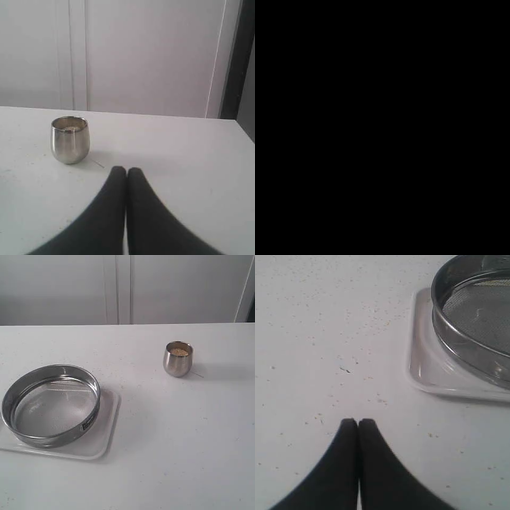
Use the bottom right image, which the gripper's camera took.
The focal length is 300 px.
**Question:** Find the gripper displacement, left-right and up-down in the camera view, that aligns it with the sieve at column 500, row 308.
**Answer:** Right: 0.180 m, up: 0.002 m.

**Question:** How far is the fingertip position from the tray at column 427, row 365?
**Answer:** About 0.220 m.

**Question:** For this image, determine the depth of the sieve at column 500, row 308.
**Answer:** About 0.374 m.

